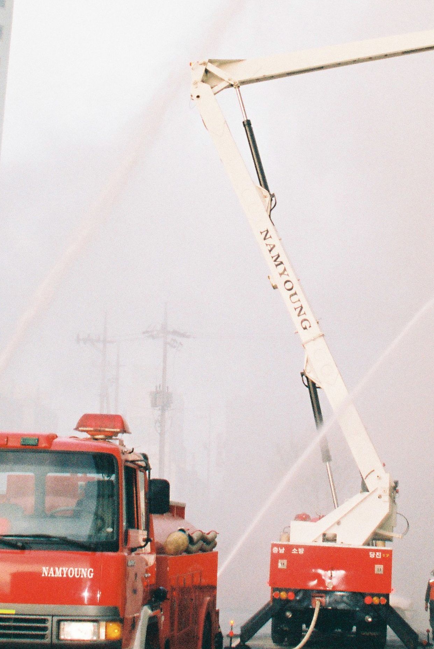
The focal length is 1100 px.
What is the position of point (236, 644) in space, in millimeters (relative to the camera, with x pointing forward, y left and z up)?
(17247, -309, -4725)

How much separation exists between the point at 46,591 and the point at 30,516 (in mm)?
623

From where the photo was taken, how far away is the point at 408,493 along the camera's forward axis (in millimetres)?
39021

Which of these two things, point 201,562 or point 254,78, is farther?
point 254,78

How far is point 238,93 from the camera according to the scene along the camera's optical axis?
668 inches

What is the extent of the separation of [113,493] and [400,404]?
2953 centimetres

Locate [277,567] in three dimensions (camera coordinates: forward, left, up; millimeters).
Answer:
(16240, -885, -3414)

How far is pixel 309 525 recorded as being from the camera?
649 inches

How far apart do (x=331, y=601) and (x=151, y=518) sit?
743 cm

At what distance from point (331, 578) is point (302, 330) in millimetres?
3589

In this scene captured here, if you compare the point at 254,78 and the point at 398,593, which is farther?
the point at 398,593

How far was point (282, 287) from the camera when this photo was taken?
55.8 feet

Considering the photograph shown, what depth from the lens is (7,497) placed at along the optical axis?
7.98m

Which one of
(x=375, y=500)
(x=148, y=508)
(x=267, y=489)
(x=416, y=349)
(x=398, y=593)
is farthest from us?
(x=267, y=489)

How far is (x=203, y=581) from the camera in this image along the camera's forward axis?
11.3m

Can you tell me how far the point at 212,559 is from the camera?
11.9 meters

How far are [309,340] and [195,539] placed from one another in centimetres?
597

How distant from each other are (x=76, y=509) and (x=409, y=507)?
32837 millimetres

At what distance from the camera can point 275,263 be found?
55.9 feet

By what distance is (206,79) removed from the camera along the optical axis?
17070mm

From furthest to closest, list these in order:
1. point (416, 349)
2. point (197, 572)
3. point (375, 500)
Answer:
point (416, 349), point (375, 500), point (197, 572)

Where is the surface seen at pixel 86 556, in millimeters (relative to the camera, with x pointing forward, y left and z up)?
(7514, 848, -1492)

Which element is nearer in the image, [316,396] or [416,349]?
[316,396]
